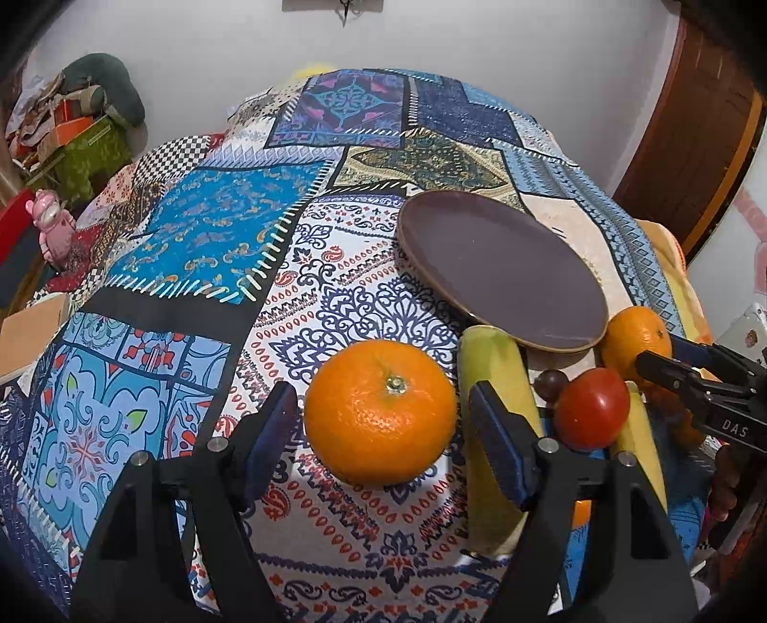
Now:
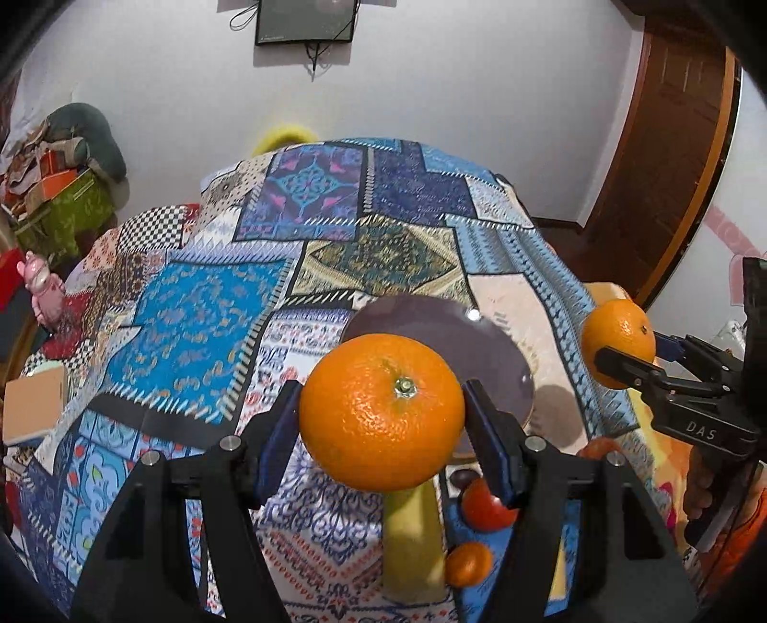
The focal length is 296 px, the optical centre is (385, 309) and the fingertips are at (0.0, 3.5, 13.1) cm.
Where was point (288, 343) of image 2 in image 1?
[332, 222]
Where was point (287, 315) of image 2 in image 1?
[330, 198]
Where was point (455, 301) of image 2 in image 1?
[514, 209]
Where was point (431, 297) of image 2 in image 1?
[491, 199]
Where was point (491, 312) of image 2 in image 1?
[549, 226]
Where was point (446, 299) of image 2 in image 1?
[504, 203]
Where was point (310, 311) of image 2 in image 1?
[358, 196]
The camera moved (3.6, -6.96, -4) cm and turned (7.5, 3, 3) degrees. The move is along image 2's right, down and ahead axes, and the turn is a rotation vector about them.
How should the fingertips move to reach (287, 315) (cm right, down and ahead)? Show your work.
Same point in image 1: (330, 198)
Lens distortion: too large to triangulate
Depth ≈ 30.1 cm
Right of the camera ≈ -10.3 cm
Down from the camera ≈ 0.6 cm
From the fingertips = (right, down, depth) − fingertips = (-10.3, 0.6, 30.1) − (0.0, 3.5, 13.1) = (-10.3, -2.9, 17.0) cm
Would the fingertips close on that exact spot? no
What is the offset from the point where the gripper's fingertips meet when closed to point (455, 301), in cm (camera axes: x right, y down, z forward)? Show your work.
Same point in image 1: (514, 209)
Lens distortion: too large to triangulate
Depth ≈ 34.3 cm
Right of the camera ≈ 8.3 cm
Down from the camera ≈ -0.9 cm
From the fingertips = (right, down, depth) − fingertips = (8.3, -0.9, 34.3) − (0.0, 3.5, 13.1) = (8.3, -4.4, 21.2) cm
Would the fingertips close on that exact spot? no
